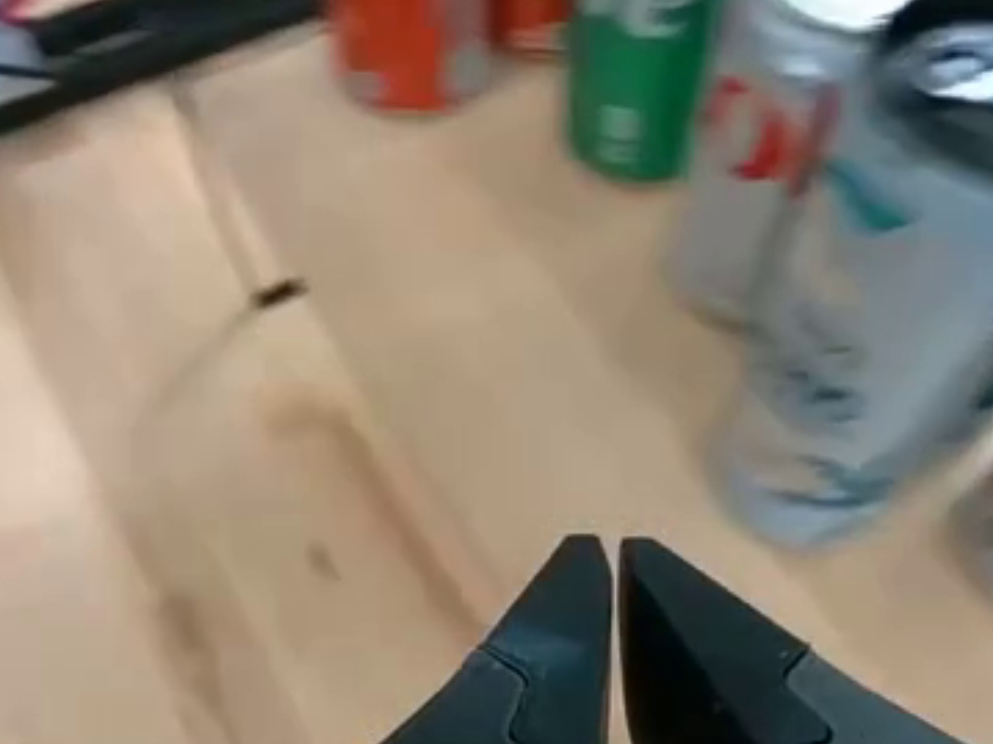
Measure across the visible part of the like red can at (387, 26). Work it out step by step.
True size ≈ 6.0 cm
Edge pixels: (330, 26), (488, 26)
Apparent size = 488 - 330 = 158 px
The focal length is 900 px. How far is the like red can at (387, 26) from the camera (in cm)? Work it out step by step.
Depth = focal length · true size / apparent size = 900 · 6.0 / 158 = 34.2 cm
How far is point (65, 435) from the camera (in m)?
0.458
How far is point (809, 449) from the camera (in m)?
0.229
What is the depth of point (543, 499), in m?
0.289
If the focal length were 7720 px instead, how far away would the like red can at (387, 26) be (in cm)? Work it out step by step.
Depth = focal length · true size / apparent size = 7720 · 6.0 / 158 = 293.2 cm
